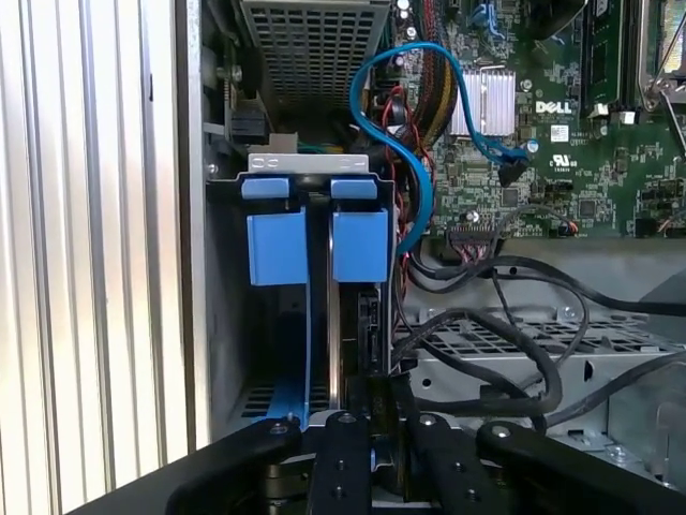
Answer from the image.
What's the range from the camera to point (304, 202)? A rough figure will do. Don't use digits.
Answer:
sixteen centimetres
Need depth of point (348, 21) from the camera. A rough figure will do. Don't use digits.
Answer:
sixteen centimetres
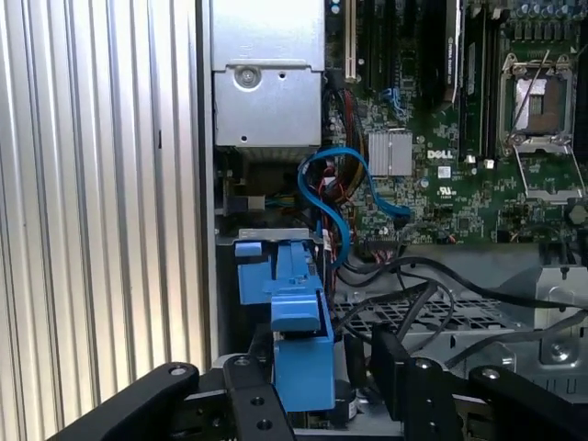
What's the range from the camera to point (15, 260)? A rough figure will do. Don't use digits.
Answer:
thirty-seven centimetres
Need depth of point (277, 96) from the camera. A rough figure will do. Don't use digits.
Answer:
twenty-one centimetres
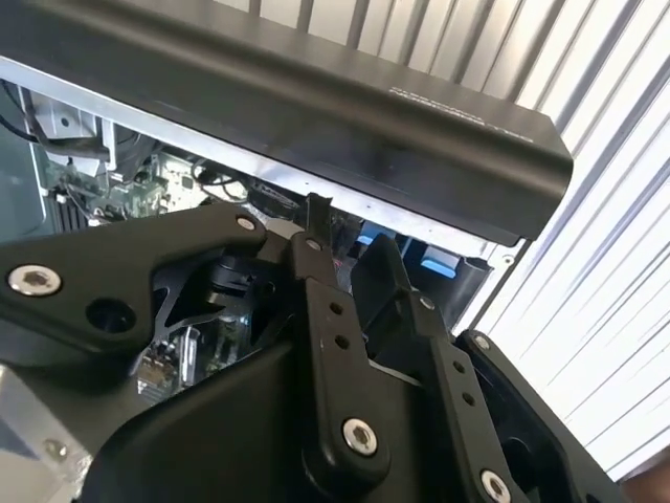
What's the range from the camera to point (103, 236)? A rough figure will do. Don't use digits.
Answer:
eight centimetres
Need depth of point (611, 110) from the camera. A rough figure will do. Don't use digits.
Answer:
twenty-eight centimetres
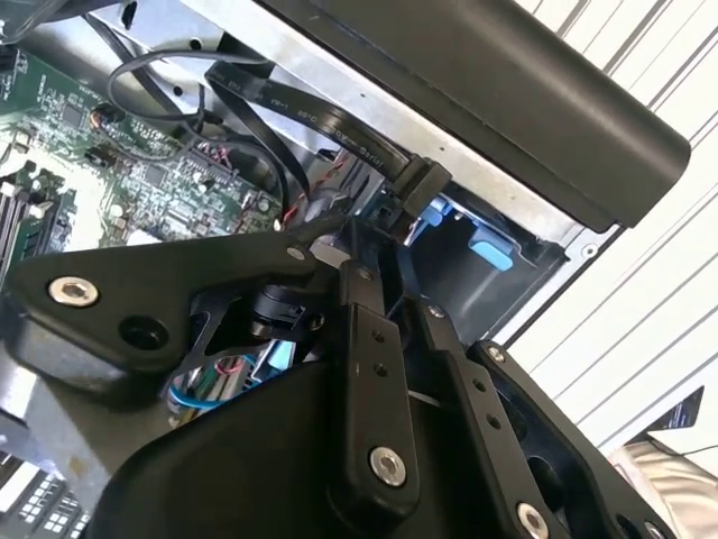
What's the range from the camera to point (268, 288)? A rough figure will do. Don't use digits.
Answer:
ten centimetres
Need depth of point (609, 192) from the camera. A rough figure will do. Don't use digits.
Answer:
fourteen centimetres
